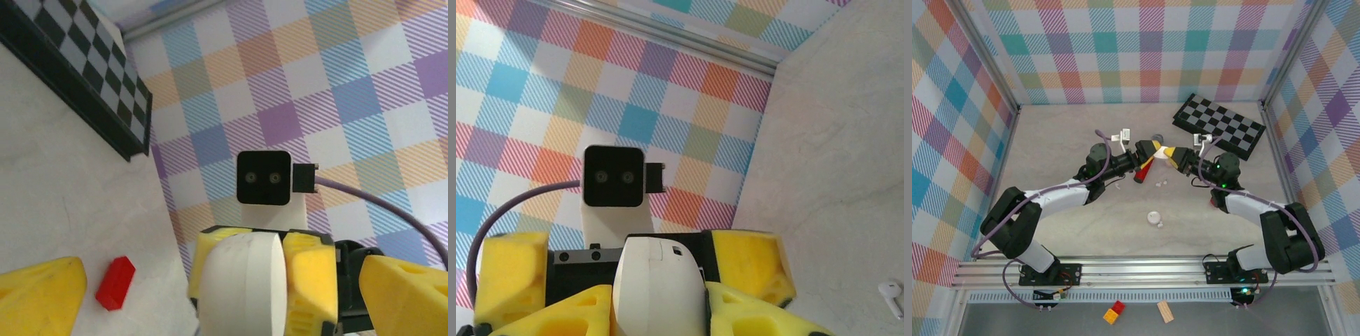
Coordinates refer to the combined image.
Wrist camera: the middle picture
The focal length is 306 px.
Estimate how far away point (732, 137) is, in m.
0.81
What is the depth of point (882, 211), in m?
0.32
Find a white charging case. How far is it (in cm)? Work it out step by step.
Pixel: (660, 272)
Edge pixels: (613, 304), (705, 304)
Apparent span = 705 - 613 = 92 px
Real span ≈ 2.3 cm
Depth = focal length * real span / apparent span = 306 * 2.3 / 92 = 7.6 cm
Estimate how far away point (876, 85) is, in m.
0.39
